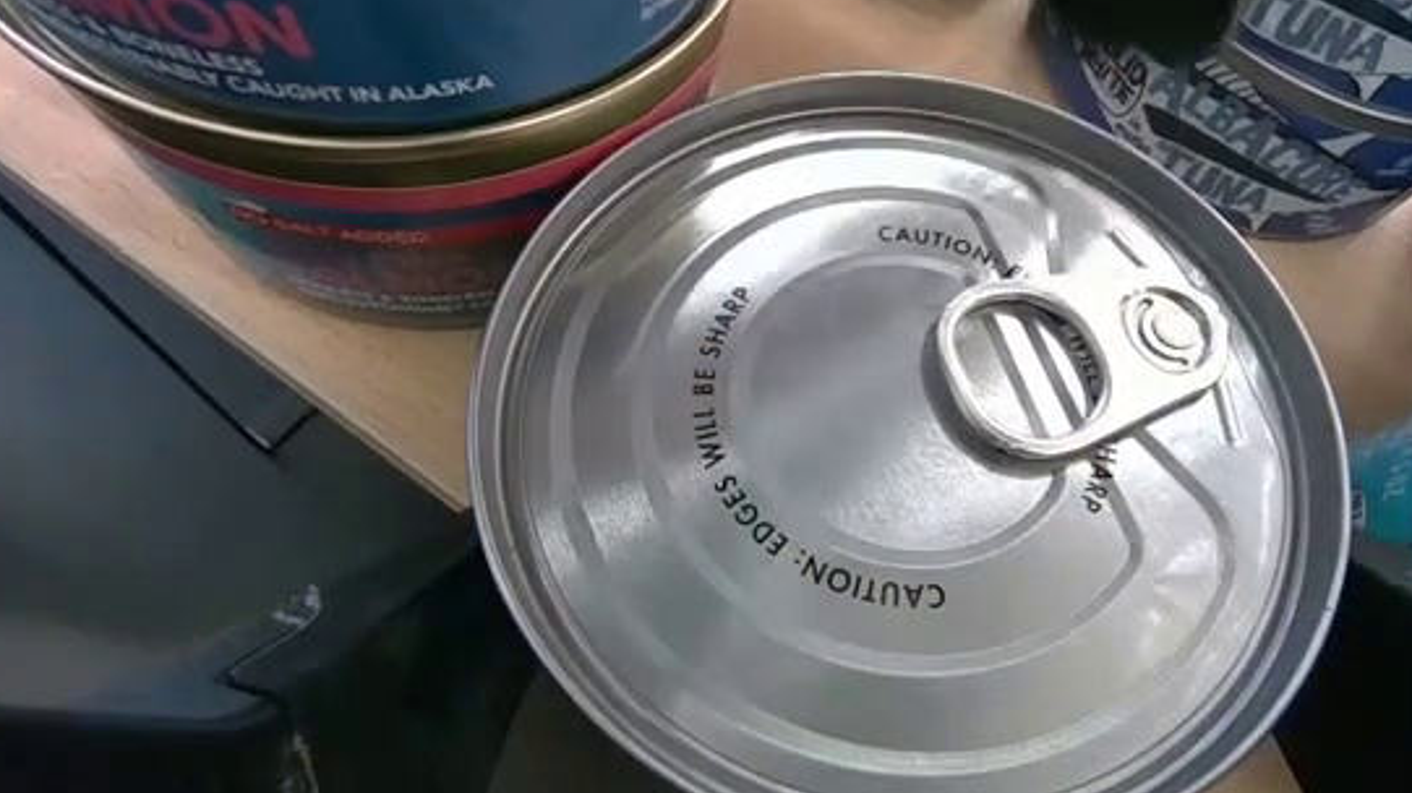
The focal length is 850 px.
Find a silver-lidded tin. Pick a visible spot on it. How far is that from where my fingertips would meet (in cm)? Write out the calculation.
Where the fingertips would meet: pixel (902, 530), depth ~ 10.9 cm
Silver-lidded tin: pixel (914, 449), depth ~ 7.8 cm
Ahead = object depth - fingertip depth = 7.8 - 10.9 = -3.1 cm
Right of the fingertips ~ -0.2 cm
Down from the fingertips ~ -1.3 cm
Straight-line distance = sqrt(ahead**2 + right**2 + down**2) = sqrt((-3.1)**2 + (-0.2)**2 + (-1.3)**2) = 3.4 cm
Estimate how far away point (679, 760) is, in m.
0.067
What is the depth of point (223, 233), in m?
0.109
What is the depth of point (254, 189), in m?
0.090
